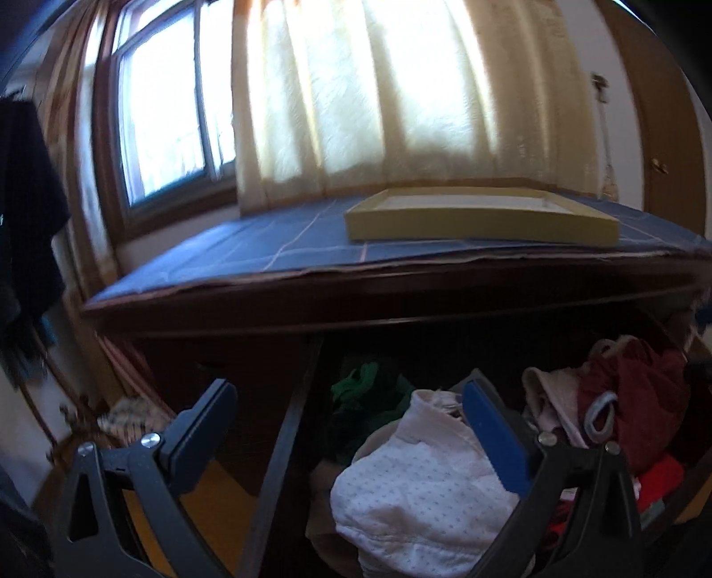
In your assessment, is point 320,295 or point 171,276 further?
point 171,276

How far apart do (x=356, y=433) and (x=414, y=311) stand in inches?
4.26

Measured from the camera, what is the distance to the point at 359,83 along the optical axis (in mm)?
547

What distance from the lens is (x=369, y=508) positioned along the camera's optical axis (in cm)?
10.7

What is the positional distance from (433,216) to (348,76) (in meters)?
0.598

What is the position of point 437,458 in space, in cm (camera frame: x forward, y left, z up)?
(13.0, -4.9, -8.6)

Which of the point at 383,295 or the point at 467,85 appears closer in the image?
the point at 383,295

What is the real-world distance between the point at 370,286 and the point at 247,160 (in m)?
0.697

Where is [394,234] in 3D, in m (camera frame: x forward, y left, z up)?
(0.267, -0.046, 0.070)

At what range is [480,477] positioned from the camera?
0.108 meters

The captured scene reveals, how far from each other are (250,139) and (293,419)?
764 millimetres

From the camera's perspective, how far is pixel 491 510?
0.090 meters

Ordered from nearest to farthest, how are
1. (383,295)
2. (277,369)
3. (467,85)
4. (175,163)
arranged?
(383,295)
(277,369)
(467,85)
(175,163)

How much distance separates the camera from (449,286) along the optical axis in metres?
0.204

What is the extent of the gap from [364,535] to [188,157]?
116.8cm

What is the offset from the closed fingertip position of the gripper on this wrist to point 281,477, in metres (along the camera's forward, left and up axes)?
(0.003, 0.039, -0.067)

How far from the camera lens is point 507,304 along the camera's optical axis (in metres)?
0.211

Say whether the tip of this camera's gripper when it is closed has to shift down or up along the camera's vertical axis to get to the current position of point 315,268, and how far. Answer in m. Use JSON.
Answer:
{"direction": "up", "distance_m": 0.063}

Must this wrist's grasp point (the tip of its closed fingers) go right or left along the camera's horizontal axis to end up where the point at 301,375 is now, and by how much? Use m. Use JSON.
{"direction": "left", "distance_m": 0.039}

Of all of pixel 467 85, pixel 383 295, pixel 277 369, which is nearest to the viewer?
pixel 383 295

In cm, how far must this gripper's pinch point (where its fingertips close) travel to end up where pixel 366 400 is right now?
8.1

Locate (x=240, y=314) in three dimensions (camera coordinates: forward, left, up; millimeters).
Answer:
(239, 100, -9)

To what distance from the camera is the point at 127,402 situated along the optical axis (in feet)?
2.952

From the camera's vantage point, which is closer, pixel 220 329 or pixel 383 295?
pixel 383 295

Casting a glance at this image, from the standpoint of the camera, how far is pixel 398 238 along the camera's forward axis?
0.877ft

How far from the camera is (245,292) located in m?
0.221

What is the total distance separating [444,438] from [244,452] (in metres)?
0.454
